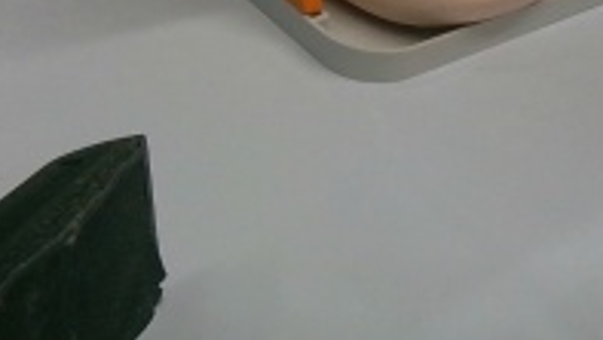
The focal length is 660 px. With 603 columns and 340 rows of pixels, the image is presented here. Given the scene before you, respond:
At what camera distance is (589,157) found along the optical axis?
18.8 cm

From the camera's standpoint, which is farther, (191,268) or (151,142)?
(151,142)

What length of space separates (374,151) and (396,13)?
0.058 metres

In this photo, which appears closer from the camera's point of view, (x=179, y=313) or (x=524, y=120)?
(x=179, y=313)

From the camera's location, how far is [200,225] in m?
0.166

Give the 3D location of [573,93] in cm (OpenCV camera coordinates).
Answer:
(9.1, -2.5, 21.1)

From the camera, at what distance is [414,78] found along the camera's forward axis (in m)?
0.214

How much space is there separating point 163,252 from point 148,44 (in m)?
0.087

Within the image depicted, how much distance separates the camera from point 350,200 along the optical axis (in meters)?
0.174

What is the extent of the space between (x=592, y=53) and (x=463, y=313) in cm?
12.9

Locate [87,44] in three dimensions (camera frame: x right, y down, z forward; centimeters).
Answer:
(-6.7, -4.0, 21.9)

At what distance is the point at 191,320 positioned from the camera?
147 millimetres

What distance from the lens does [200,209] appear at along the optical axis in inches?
6.70

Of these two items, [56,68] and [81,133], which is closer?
[81,133]

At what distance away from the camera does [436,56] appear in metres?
0.216

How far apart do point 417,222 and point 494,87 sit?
0.068m

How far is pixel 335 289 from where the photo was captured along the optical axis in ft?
0.503

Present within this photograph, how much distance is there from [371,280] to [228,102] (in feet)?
0.246

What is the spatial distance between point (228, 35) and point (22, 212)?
156mm

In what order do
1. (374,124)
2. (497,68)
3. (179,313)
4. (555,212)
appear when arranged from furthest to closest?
1. (497,68)
2. (374,124)
3. (555,212)
4. (179,313)

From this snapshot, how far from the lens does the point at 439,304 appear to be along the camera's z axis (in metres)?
0.150

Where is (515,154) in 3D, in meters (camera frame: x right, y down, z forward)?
(0.063, -0.004, 0.188)

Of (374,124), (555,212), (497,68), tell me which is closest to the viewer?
(555,212)
